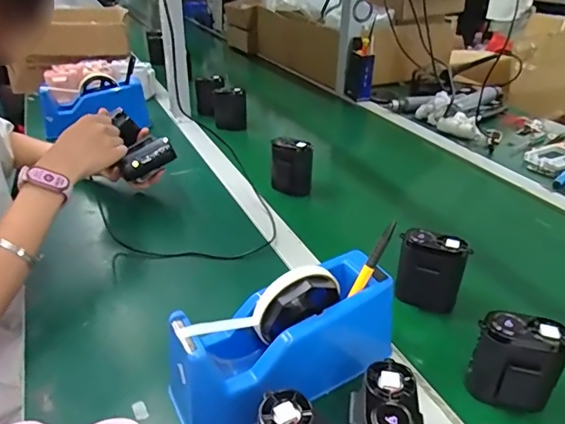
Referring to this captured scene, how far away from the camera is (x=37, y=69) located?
1.261m

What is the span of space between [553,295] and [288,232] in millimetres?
414

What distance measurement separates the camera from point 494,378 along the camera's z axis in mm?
401

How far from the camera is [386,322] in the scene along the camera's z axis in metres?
0.432

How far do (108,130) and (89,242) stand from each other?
0.512 ft

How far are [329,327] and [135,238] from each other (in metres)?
0.443

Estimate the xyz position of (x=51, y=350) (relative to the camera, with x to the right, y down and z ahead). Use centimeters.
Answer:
(-23.4, 14.0, 46.6)

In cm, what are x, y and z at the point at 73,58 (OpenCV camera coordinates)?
(-56.5, -41.4, 124.5)

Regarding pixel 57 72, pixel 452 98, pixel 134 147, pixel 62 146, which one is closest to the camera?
pixel 62 146

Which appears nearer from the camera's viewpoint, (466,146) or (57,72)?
(466,146)

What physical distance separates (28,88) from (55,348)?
1.106 m

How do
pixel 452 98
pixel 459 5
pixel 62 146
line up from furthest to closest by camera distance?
1. pixel 459 5
2. pixel 452 98
3. pixel 62 146

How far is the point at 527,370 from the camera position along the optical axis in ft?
1.263

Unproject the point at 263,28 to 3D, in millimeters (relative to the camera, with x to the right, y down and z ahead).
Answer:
(-71, -672, 1693)

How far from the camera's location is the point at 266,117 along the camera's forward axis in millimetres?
1807

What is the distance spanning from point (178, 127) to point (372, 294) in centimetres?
74.8

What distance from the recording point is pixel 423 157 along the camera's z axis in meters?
1.058

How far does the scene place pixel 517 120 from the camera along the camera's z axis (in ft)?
3.532

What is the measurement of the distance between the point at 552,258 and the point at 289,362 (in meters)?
0.508

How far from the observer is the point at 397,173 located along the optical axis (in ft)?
3.722

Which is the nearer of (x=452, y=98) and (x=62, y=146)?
(x=62, y=146)

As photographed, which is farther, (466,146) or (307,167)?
(466,146)

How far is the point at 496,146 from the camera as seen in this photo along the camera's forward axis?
3.096 feet
